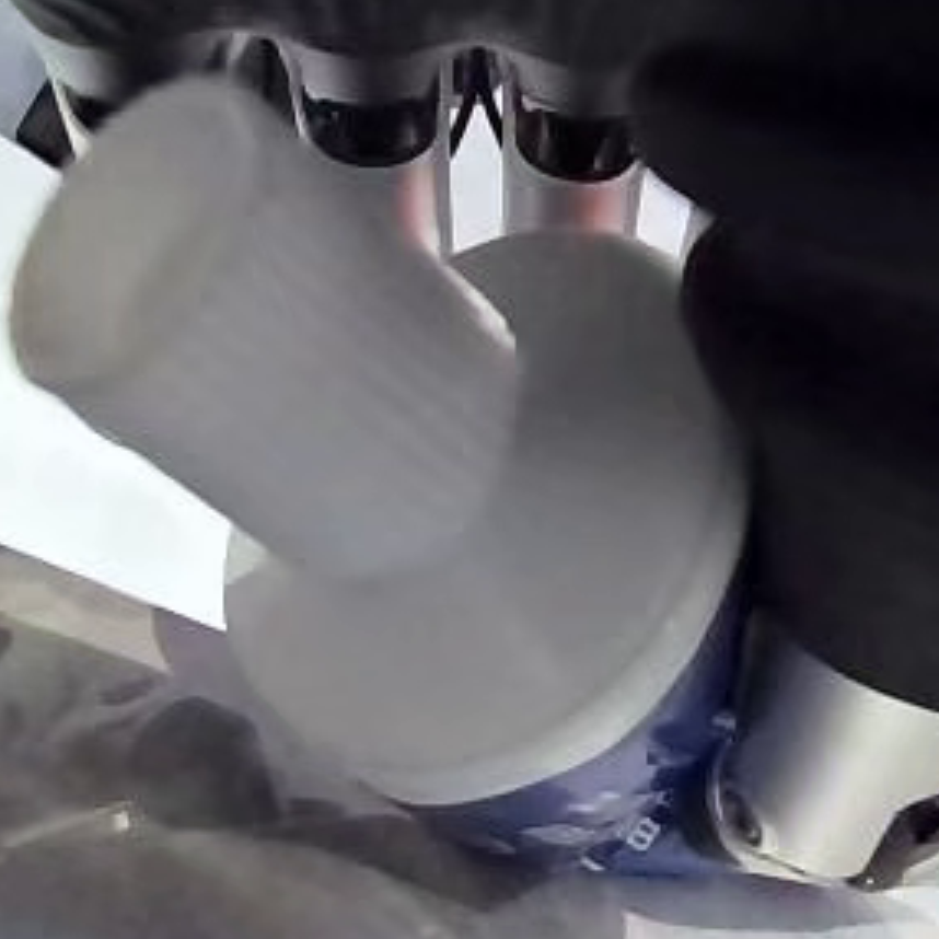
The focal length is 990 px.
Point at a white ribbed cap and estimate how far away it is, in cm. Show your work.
Location: (221, 313)
Edge pixels: (62, 179), (488, 493)
Size in pixels = sqrt((488 - 62)^2 + (493 - 179)^2) = 529 px
Physical size ≈ 3.6 cm
Distance = focal length * physical size / size in pixels = 990 * 3.6 / 529 = 6.7 cm
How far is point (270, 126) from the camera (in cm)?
6.4
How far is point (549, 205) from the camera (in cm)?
12.7
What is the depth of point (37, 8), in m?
0.084
